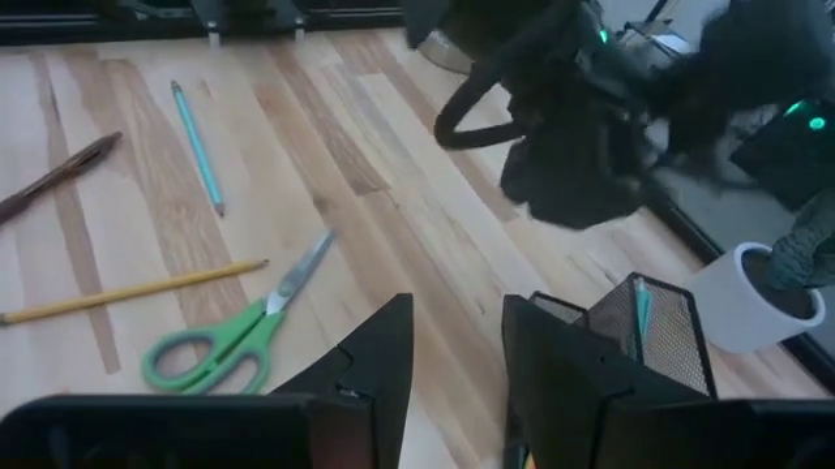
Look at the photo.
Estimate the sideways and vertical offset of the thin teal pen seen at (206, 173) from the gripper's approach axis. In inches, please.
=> The alignment correction needed for the thin teal pen seen at (206, 173) in the gripper frame is 8.2 inches to the left and 1.1 inches down.
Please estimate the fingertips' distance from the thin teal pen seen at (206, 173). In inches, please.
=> Around 14.1 inches to the thin teal pen seen at (206, 173).
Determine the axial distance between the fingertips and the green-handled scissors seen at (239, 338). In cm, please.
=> That'd be 16.9 centimeters.
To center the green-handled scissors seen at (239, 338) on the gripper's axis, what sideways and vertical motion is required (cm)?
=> The alignment correction needed for the green-handled scissors seen at (239, 338) in the gripper's frame is 14.3 centimeters to the left and 12.3 centimeters down.
